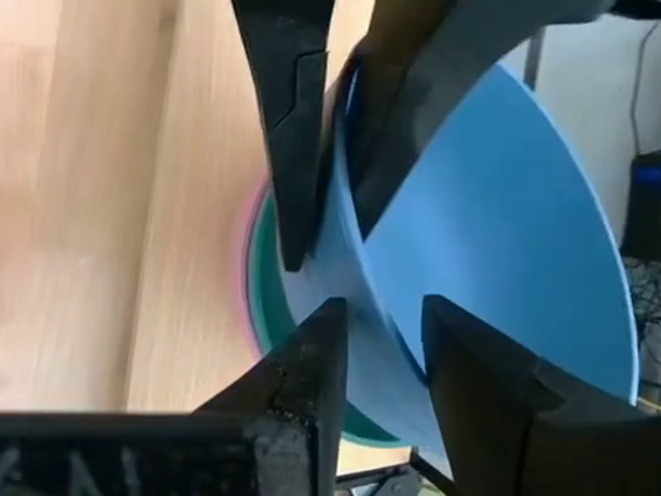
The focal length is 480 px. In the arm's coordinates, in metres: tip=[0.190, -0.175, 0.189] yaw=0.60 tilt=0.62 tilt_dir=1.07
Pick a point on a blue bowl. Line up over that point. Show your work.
Blue bowl: at (489, 236)
Where the gripper would land: (189, 243)
Gap right in the picture ≈ 0.097 m
Gap up in the picture ≈ 0.007 m
Picture right, in the arm's axes = (cos(yaw), sin(yaw)) = (cos(0.60), sin(0.60)) = (0.825, 0.565)
Picture up, in the arm's axes = (-sin(yaw), cos(yaw)) = (-0.565, 0.825)
Move = gap right × picture right + gap up × picture up = 0.097 × (0.825, 0.565) + 0.007 × (-0.565, 0.825) = (0.076, 0.061) m
Goal = tip + move = (0.190, -0.175) + (0.076, 0.061) = (0.266, -0.114) m
Length of the move = √(0.076² + 0.061²) = 0.097 m
Lined up before moving (within 0.02 m)? 0.097 ≥ 0.02, so no
